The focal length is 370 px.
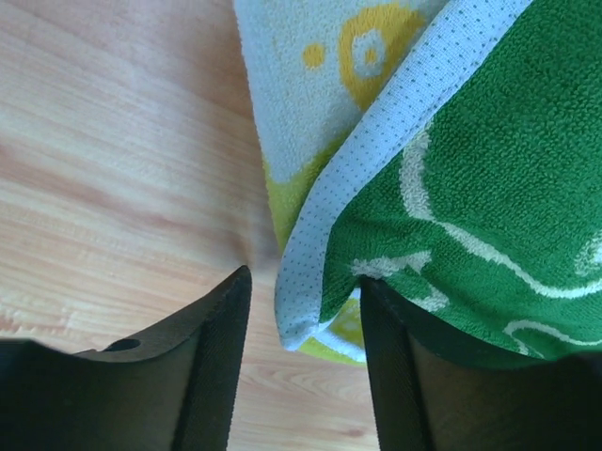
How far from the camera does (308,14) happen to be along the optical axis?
88 mm

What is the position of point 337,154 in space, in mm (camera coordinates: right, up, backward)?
(8, 20, -101)

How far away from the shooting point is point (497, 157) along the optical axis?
4.03 inches

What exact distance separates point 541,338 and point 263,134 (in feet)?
0.481

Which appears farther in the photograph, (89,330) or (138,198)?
(89,330)

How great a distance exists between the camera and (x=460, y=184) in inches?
4.23

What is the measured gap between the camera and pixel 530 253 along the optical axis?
0.123 metres

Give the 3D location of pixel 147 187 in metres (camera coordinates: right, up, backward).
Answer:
(-0.054, 0.014, -0.123)

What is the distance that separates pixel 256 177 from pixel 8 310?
4.95 inches

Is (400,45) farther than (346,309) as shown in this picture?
No

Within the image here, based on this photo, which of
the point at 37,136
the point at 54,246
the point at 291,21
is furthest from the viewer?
the point at 54,246

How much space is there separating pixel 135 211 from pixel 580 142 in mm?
140

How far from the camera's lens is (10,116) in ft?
0.343

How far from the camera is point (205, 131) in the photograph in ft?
0.370

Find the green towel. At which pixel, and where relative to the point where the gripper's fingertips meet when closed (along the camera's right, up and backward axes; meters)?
(471, 169), offset (0.048, 0.037, 0.044)

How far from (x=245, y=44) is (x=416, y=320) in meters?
0.081

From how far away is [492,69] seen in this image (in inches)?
3.65

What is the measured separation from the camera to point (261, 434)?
25.4 cm

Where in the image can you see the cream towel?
(309,56)
